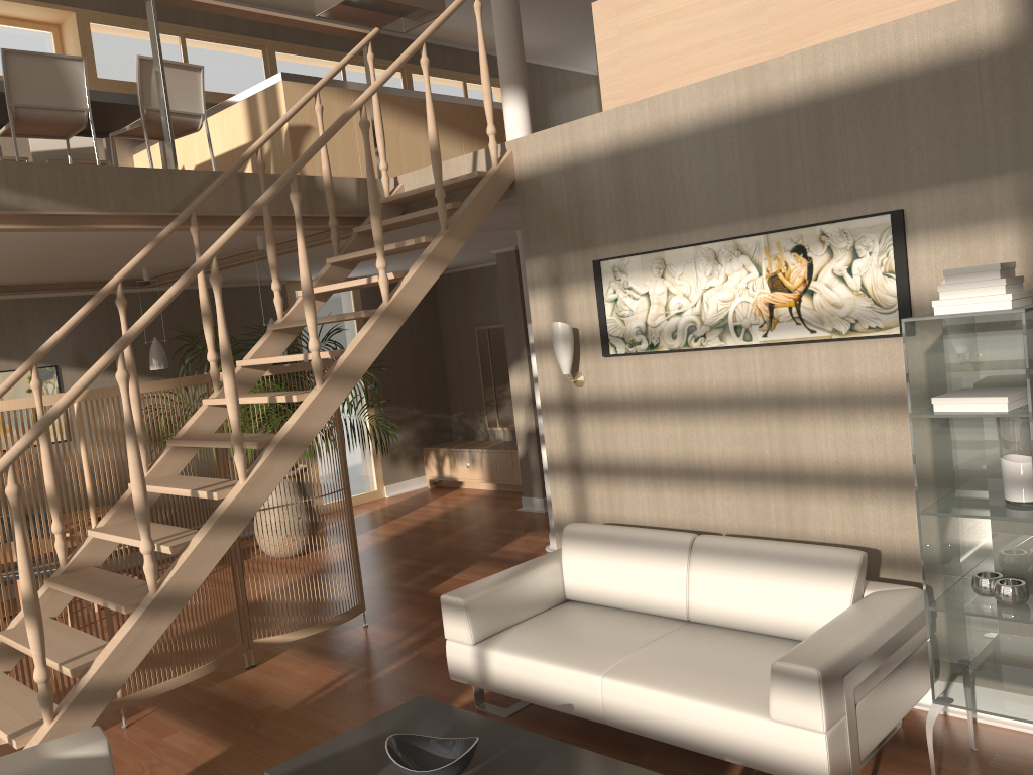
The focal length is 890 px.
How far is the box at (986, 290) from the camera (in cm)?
287.1
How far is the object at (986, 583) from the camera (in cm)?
300.2
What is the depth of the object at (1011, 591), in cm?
290.7
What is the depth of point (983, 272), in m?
2.84
